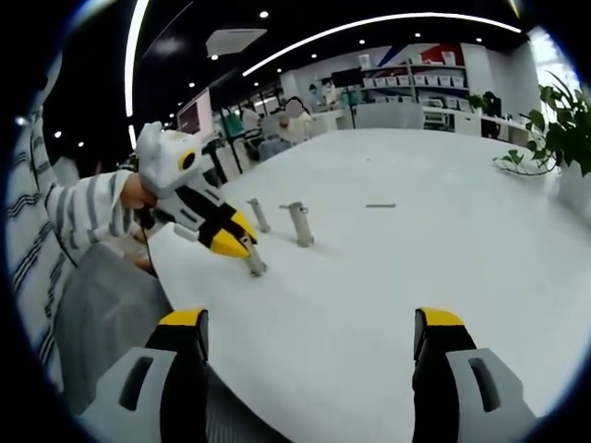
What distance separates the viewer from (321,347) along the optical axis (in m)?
0.159

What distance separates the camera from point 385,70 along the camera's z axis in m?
3.384

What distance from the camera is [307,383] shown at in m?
0.131

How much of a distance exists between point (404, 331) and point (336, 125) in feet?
12.531

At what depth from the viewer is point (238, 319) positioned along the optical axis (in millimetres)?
204

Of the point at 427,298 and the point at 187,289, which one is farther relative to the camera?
the point at 187,289

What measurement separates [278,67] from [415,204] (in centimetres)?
625.3

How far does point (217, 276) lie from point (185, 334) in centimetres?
22.4

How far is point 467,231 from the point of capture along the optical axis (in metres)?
0.219

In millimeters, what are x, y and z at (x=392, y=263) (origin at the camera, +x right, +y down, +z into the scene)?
(107, 46, 220)

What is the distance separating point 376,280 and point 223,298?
7.79 inches

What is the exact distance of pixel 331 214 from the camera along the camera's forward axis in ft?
1.133

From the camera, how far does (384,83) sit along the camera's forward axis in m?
3.616

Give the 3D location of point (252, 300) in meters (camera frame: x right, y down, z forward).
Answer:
(-0.066, 0.093, 0.227)

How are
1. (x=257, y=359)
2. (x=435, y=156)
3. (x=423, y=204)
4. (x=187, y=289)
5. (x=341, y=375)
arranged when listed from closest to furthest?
1. (x=341, y=375)
2. (x=257, y=359)
3. (x=187, y=289)
4. (x=423, y=204)
5. (x=435, y=156)

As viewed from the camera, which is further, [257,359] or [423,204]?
[423,204]

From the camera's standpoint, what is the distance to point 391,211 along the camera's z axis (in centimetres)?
30.6
